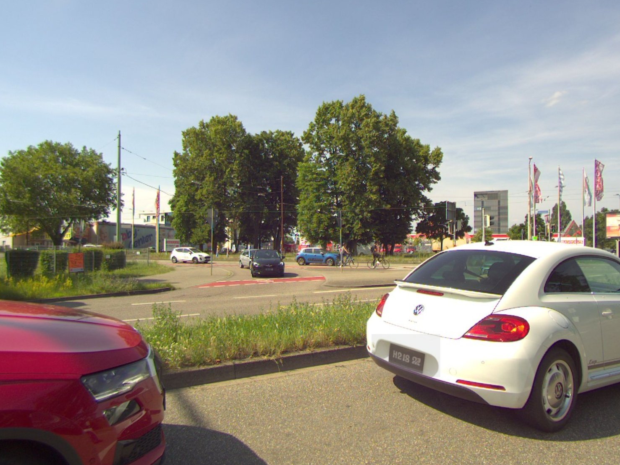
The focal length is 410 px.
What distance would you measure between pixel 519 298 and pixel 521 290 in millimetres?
85

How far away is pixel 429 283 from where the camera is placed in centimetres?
388

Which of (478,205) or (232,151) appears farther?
(232,151)

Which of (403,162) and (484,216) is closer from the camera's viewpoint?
(484,216)

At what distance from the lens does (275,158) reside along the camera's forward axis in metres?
69.4

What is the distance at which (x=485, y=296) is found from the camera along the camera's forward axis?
3.49 m

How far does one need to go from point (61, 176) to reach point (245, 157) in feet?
114

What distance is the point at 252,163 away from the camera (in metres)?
68.0

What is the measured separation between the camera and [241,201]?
6677 cm

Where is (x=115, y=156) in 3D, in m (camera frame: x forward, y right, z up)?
(32.23, -15.44, 5.82)

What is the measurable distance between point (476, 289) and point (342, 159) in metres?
55.0

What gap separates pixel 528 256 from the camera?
3798mm

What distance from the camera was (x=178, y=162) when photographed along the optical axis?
74163mm

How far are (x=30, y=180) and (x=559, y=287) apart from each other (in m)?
85.8

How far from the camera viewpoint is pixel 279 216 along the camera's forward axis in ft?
237

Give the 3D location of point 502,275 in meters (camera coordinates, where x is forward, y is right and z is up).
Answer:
(3.45, 1.57, -0.34)

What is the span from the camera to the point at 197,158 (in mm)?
64289

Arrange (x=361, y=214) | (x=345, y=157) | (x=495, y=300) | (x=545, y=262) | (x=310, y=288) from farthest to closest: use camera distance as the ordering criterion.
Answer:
(x=345, y=157)
(x=361, y=214)
(x=310, y=288)
(x=545, y=262)
(x=495, y=300)

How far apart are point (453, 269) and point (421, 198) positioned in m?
60.6

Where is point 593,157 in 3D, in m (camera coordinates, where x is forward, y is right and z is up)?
(52.57, 34.78, 8.84)

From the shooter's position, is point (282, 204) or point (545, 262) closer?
point (545, 262)

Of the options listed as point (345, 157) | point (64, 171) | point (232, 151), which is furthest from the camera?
point (64, 171)

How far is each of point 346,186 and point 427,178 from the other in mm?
13509
